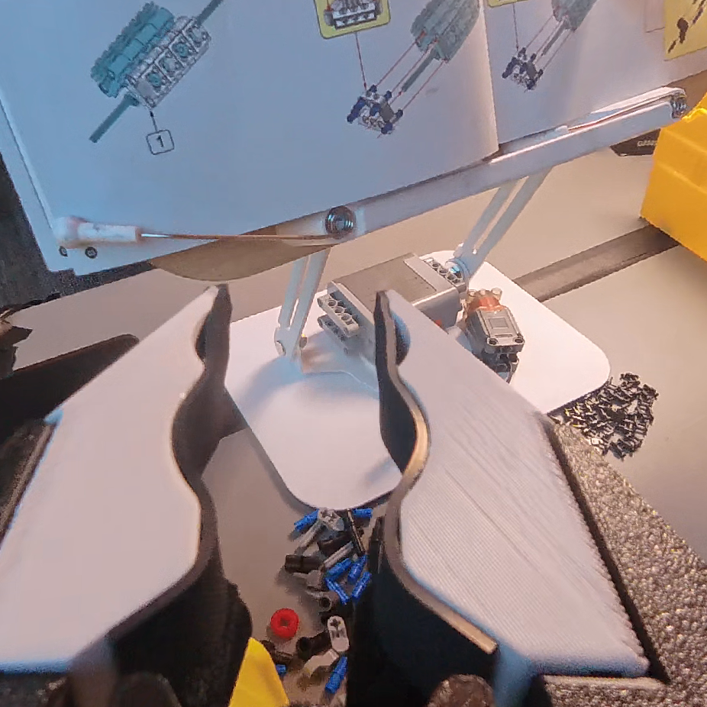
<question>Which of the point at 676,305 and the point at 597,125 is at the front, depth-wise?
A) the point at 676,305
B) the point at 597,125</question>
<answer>B</answer>
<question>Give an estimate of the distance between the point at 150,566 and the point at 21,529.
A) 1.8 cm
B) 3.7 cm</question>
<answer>A</answer>
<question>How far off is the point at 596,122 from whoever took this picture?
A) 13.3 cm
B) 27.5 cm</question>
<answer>B</answer>
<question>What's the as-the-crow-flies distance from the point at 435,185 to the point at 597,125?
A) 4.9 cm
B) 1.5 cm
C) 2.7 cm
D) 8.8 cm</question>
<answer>D</answer>
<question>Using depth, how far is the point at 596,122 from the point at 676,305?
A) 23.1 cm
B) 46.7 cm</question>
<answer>A</answer>
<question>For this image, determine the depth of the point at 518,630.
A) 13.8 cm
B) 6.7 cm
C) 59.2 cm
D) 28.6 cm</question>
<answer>B</answer>
